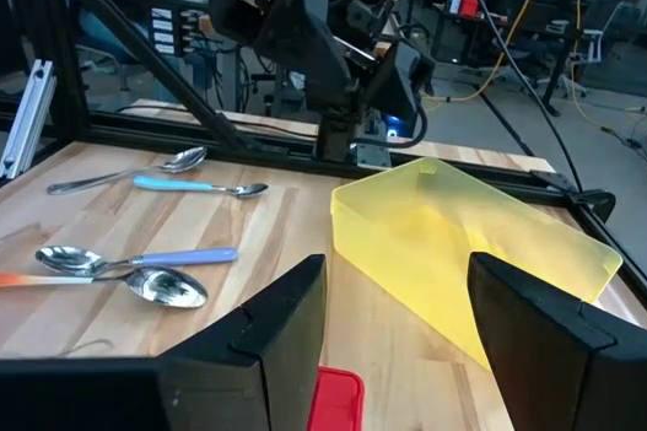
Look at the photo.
Question: Distance from the end of the fingers to the red lid located at (338, 398), please.
[a] 13.2 cm
[b] 8.1 cm
Answer: a

